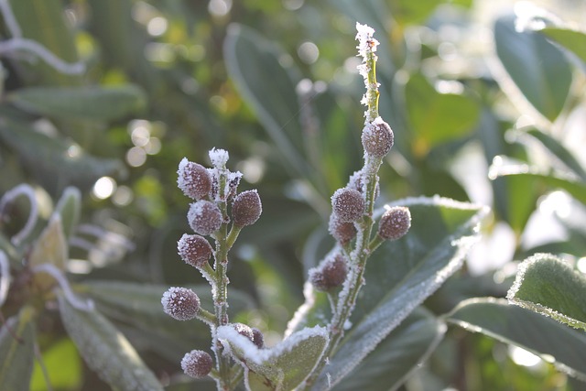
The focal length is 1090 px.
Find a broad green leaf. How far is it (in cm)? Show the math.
Position in the image: (151, 309)
Edges: (76, 288), (250, 307)
Span in the image = sqrt((250 - 76)**2 + (307 - 288)**2) = 175 px
Physical span ~ 5.9 cm
Distance from the camera = focal length * physical span / span in the image = 1090 * 5.9 / 175 = 36.7 cm
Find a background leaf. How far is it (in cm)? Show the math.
Position in the image: (534, 66)
Edges: (499, 17), (562, 107)
Span in the image = sqrt((562 - 499)**2 + (107 - 17)**2) = 110 px
Physical span ~ 4.4 cm
Distance from the camera = focal length * physical span / span in the image = 1090 * 4.4 / 110 = 43.6 cm
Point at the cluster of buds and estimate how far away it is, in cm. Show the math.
Position in the image: (200, 249)
Edges: (200, 377), (218, 150)
Span in the image = sqrt((218 - 200)**2 + (377 - 150)**2) = 228 px
Physical span ~ 5.7 cm
Distance from the camera = focal length * physical span / span in the image = 1090 * 5.7 / 228 = 27.2 cm
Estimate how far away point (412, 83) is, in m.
0.455
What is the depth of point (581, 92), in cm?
49.2
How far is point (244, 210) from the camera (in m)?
0.277
